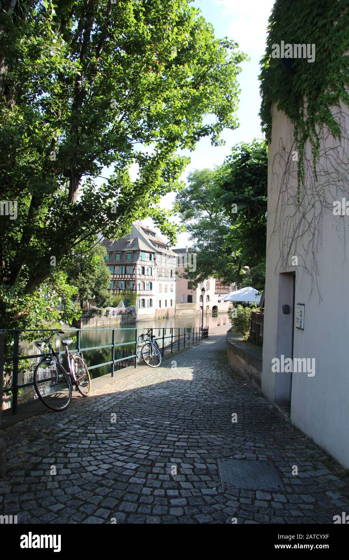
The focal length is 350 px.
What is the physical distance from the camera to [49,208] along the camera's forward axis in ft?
22.3

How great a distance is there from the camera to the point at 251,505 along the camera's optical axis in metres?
2.31

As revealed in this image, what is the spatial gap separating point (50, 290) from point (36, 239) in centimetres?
158

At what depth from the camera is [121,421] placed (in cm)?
410

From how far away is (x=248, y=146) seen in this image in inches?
310

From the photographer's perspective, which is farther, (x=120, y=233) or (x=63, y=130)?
(x=120, y=233)

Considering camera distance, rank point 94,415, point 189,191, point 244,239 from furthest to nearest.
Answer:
point 189,191
point 244,239
point 94,415

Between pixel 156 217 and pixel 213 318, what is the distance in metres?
59.0

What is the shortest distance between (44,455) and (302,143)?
166 inches

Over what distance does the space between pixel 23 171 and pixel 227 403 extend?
4.72 m

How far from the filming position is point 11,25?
15.6 ft

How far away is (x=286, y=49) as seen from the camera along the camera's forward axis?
169 inches

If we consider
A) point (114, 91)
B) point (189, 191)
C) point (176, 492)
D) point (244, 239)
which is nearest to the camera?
point (176, 492)

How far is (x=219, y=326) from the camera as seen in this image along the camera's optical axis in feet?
154

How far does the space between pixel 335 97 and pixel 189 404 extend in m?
4.12

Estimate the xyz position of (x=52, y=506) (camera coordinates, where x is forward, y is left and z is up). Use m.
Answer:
(2.27, 0.79, -1.47)

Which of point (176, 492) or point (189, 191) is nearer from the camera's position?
point (176, 492)

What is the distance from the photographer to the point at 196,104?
7801mm

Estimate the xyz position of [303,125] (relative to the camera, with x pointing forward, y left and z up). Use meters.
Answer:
(4.05, -1.49, 1.79)

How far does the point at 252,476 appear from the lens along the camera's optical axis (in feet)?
8.99

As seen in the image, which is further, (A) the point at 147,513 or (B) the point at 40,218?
(B) the point at 40,218

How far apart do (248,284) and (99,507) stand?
20.4 meters
